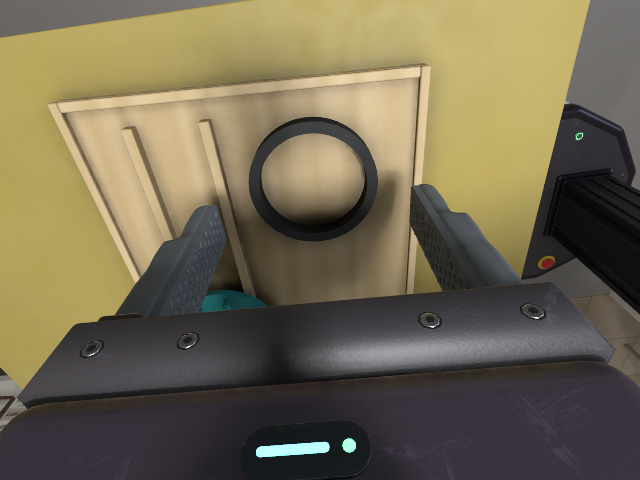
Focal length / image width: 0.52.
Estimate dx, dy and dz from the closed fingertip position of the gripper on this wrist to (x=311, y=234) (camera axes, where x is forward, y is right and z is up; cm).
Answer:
(4.5, -0.3, -0.9)

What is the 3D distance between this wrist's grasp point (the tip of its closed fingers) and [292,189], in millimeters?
45

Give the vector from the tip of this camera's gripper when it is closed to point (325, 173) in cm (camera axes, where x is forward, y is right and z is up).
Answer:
(3.4, 0.5, 2.6)

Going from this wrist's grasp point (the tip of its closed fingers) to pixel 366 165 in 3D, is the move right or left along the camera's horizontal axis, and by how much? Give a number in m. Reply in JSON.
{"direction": "right", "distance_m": 0.027}

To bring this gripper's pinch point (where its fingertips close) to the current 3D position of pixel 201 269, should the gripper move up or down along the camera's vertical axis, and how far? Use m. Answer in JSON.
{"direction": "down", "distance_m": 0.024}

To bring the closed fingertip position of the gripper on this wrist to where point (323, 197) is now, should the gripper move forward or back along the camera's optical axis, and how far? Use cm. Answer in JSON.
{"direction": "forward", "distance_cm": 4.3}

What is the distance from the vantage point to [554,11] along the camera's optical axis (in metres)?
0.165

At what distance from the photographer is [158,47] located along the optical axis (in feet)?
0.553

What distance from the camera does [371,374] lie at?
0.063m

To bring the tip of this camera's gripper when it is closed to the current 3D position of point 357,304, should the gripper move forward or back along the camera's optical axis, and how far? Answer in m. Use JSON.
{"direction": "back", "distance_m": 0.087}

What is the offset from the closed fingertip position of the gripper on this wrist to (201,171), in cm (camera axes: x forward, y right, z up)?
(3.2, -6.5, 2.6)

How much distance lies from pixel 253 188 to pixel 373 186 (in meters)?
0.067

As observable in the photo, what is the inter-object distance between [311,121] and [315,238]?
0.070 meters

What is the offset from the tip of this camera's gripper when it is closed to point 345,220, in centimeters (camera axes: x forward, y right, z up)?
(4.4, 1.8, -0.1)

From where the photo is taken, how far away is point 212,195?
0.667 ft

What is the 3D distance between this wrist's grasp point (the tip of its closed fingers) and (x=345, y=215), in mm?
52

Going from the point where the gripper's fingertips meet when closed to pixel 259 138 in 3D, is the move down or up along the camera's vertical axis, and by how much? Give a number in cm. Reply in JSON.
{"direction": "up", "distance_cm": 4.2}

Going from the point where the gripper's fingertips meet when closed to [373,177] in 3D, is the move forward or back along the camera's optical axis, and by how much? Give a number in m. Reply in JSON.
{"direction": "forward", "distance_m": 0.026}

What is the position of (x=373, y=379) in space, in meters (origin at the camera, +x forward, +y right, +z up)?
(0.061, 0.009, -0.025)

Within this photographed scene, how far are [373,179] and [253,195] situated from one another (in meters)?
0.068
